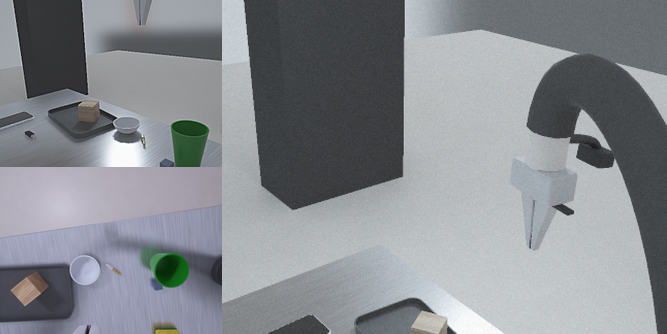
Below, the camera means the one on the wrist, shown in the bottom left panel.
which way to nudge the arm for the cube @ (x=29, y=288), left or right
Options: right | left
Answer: left
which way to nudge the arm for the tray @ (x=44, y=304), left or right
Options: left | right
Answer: left
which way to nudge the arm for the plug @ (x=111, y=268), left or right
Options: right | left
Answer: right
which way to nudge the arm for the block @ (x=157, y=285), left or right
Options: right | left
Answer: right
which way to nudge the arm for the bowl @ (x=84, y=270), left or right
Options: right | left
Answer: left
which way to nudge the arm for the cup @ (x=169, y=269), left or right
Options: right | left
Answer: right
